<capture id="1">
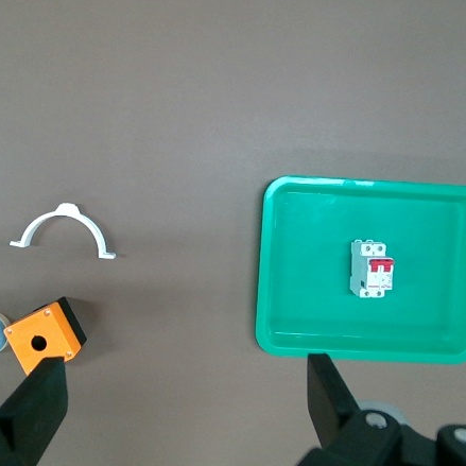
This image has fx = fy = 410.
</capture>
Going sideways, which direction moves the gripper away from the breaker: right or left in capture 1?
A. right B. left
B. left
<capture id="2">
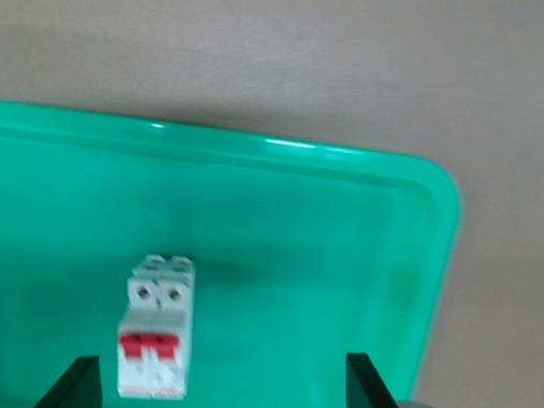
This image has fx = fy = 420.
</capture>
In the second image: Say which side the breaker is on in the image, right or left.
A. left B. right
A. left
